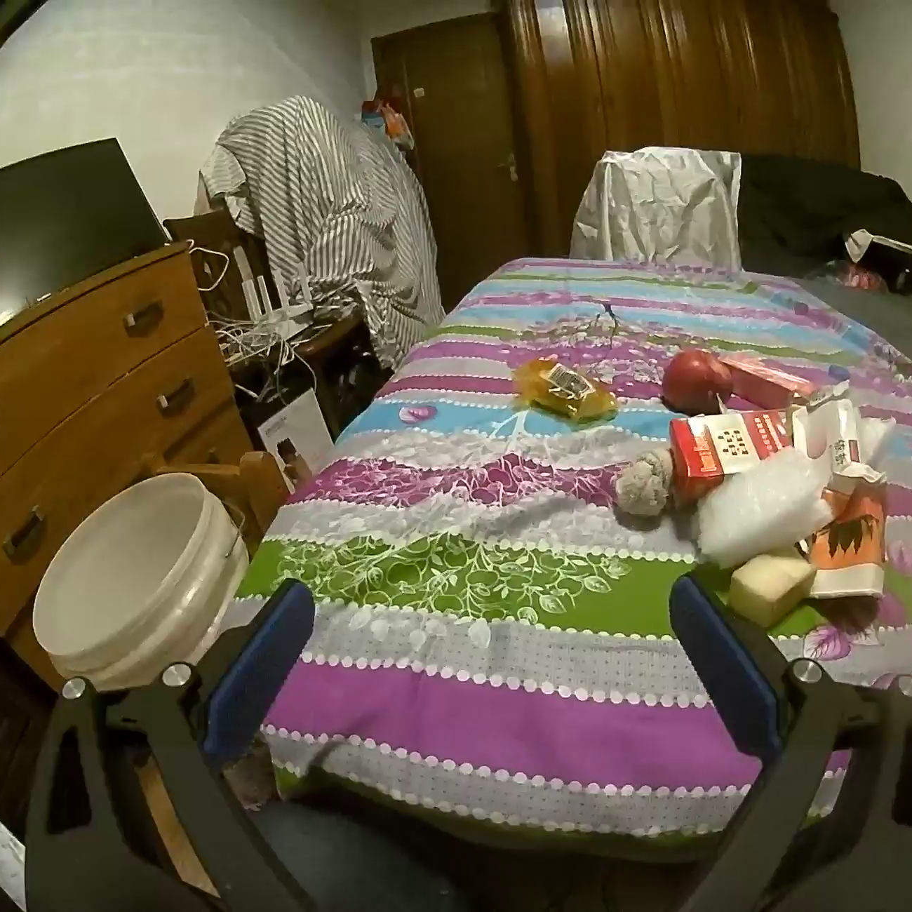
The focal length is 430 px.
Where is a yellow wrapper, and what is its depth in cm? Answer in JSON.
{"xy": [549, 384], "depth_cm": 43.6}
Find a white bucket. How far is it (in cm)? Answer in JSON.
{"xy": [144, 615], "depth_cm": 21.8}
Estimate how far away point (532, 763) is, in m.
0.169
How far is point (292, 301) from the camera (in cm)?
125.7
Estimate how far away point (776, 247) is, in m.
1.361
